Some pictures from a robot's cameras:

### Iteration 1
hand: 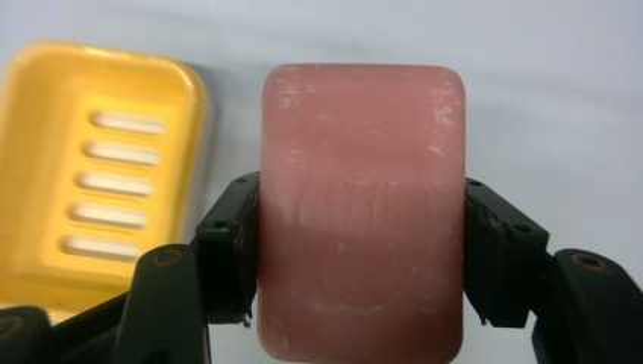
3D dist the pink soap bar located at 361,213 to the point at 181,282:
3.7 cm
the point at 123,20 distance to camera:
19.9 cm

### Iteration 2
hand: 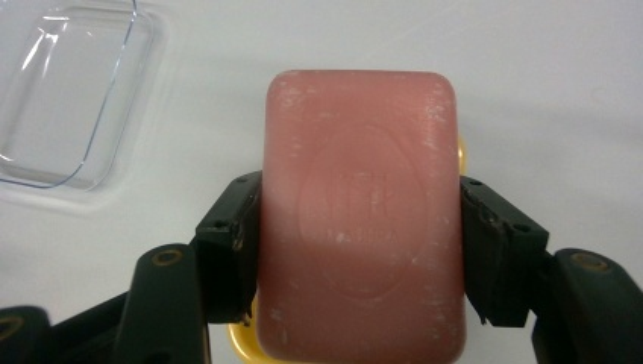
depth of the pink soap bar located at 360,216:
7.1 cm
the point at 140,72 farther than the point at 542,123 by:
3.5 cm
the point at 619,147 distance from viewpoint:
18.0 cm
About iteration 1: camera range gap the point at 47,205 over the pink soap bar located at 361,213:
10.0 cm
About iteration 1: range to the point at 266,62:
20.0 cm
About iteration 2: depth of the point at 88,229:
20.2 cm
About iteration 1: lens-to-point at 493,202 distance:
7.5 cm
